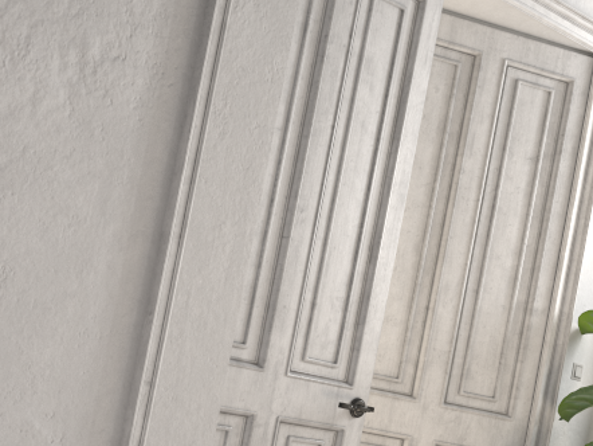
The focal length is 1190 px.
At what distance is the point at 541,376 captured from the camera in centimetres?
556

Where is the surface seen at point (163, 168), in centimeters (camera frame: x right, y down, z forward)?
(-46, -19, 408)

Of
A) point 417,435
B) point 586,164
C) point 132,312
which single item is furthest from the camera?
point 586,164

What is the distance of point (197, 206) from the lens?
13.7ft

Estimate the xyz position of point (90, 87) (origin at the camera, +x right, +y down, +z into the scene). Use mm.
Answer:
(-670, -437, 3869)

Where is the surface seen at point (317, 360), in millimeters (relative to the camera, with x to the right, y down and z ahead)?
(81, 538, 4644)

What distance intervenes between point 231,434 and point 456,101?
202 cm

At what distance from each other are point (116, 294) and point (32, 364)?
1.26 feet

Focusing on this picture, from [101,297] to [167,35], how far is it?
917 mm

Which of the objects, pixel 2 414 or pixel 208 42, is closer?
pixel 2 414

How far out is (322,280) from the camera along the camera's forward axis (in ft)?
15.3

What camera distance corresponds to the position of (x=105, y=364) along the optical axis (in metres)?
3.94

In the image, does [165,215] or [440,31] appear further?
[440,31]

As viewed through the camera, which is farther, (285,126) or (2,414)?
(285,126)

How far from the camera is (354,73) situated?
474 cm

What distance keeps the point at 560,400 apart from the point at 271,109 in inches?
88.3

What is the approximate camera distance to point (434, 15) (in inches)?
197

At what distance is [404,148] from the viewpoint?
194 inches

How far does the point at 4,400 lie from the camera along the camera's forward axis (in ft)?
12.1

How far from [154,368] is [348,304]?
99 centimetres

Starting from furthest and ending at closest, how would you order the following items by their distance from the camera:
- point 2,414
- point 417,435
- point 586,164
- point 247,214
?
point 586,164
point 417,435
point 247,214
point 2,414

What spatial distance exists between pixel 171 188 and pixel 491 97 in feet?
6.67

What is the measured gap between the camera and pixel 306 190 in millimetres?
4557
